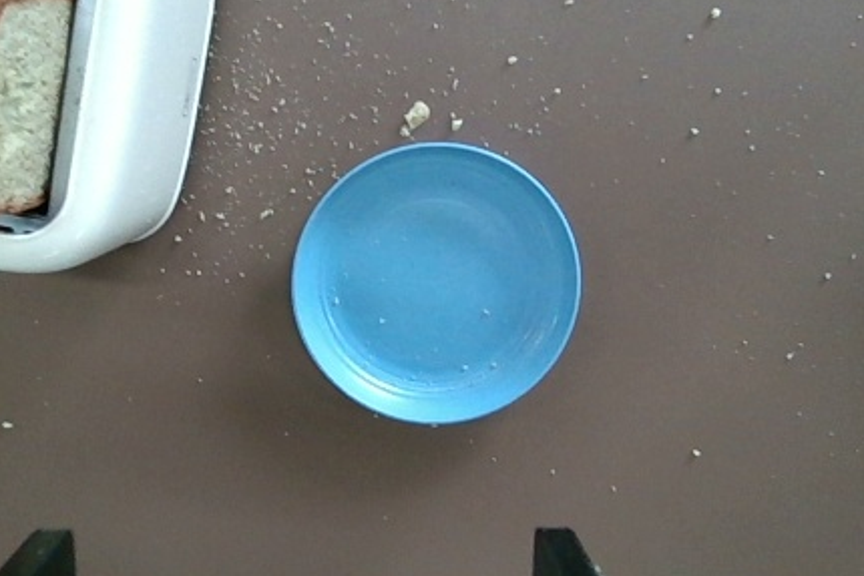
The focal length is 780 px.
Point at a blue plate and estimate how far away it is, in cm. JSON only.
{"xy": [437, 273], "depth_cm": 55.0}
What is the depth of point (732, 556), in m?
0.59
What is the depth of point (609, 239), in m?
0.55
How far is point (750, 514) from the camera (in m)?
0.58
